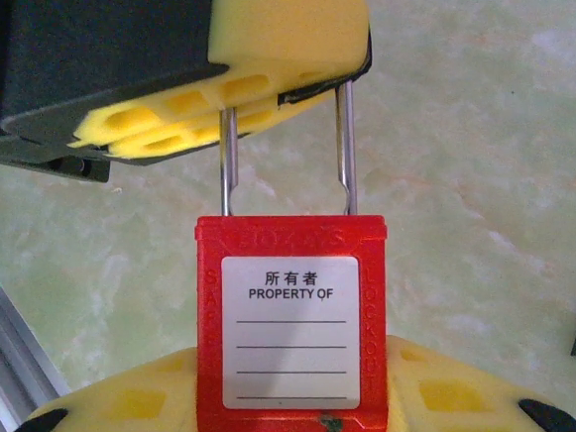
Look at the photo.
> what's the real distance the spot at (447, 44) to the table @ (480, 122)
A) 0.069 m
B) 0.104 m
A
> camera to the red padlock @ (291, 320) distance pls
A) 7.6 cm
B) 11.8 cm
A
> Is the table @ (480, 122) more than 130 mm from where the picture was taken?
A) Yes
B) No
A
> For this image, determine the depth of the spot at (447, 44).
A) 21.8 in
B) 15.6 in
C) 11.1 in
C
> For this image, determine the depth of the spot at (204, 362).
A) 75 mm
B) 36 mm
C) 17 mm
A
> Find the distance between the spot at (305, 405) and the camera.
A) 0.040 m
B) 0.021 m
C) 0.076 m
C
